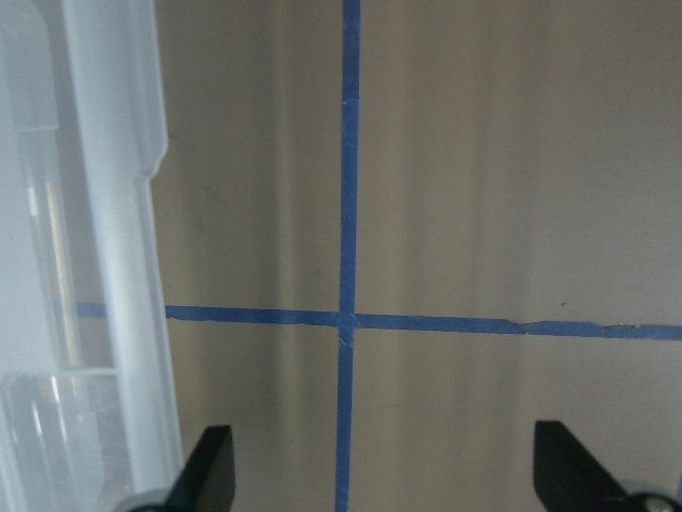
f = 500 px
Prompt: Please verify whether the lens is less than 0.14 m from the surface at [438, 381].
Response: No.

Prompt: Estimate the distance between the camera and the surface at [629, 286]. Give it in meters. No need to be exact.
Response: 0.31

Prompt: Which is at a greater distance from the camera, the surface at [157, 179] or the surface at [570, 492]?
Response: surface at [157, 179]

